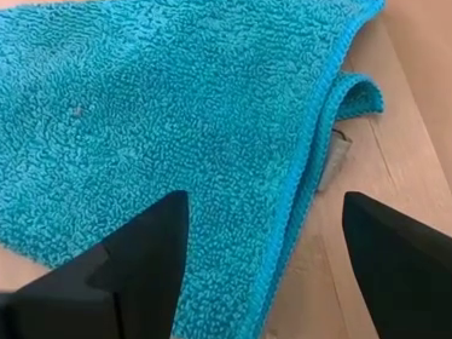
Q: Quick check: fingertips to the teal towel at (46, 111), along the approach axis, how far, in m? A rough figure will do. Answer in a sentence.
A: Measured along the approach axis, the fingertips are short of the teal towel at (46, 111) by 0.06 meters.
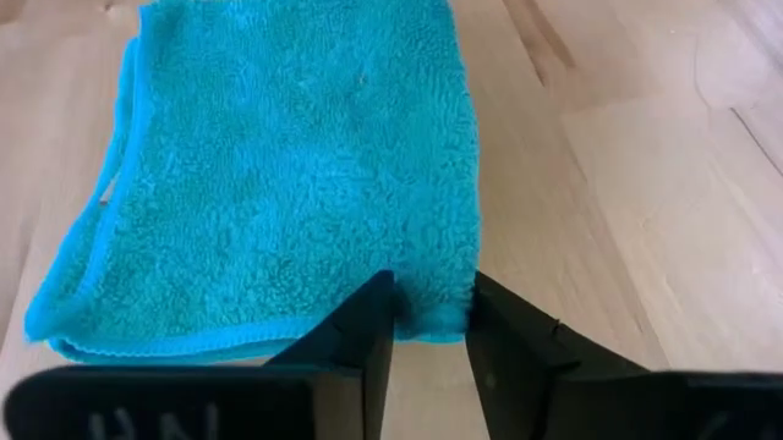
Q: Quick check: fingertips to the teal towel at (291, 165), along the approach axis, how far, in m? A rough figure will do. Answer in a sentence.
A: Measured along the approach axis, the fingertips are short of the teal towel at (291, 165) by 0.04 meters.
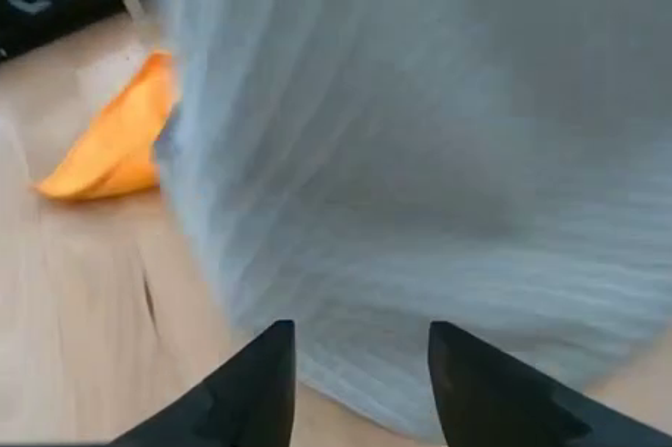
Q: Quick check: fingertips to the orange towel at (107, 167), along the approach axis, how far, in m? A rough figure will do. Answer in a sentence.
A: Measured along the approach axis, the fingertips are short of the orange towel at (107, 167) by 0.16 meters.
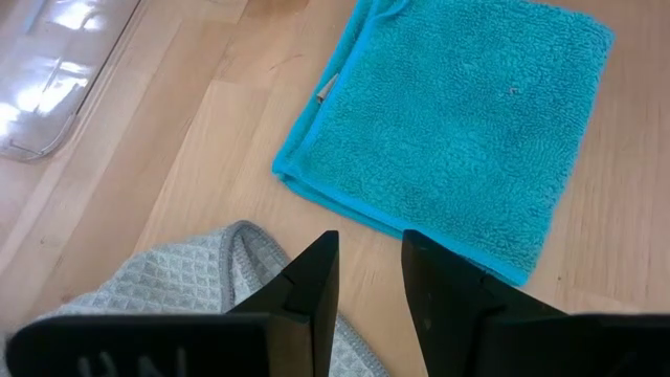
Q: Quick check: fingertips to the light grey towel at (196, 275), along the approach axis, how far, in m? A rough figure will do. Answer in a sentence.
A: Measured along the approach axis, the fingertips are short of the light grey towel at (196, 275) by 0.05 meters.
